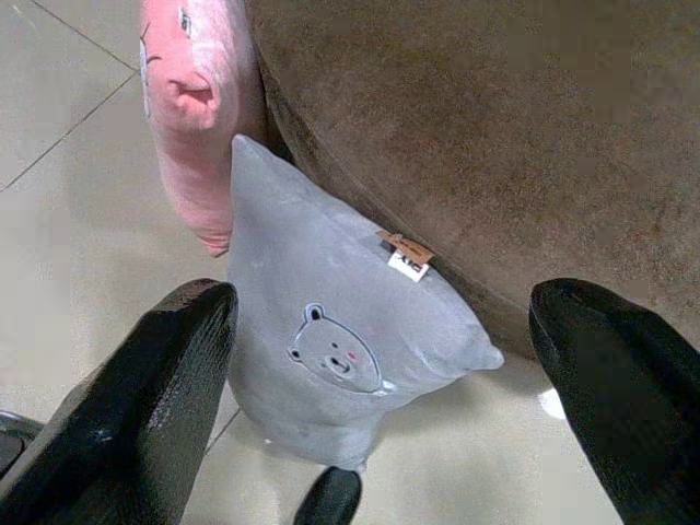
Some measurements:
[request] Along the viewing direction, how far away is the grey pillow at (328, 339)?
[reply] From the lens, the grey pillow at (328, 339) is about 13.6 in away.
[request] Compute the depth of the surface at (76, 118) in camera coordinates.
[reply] The depth at the surface at (76, 118) is 32.9 in.
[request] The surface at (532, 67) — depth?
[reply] From the lens, the surface at (532, 67) is about 13.8 in away.
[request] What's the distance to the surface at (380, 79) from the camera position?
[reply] The surface at (380, 79) sits 14.3 in from the camera.
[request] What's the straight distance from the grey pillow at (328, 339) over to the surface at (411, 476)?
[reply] The distance of the grey pillow at (328, 339) from the surface at (411, 476) is about 15.3 in.
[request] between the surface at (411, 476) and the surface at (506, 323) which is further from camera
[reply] Checking the surface at (411, 476) against the surface at (506, 323), the farther from the camera turns out to be the surface at (411, 476).
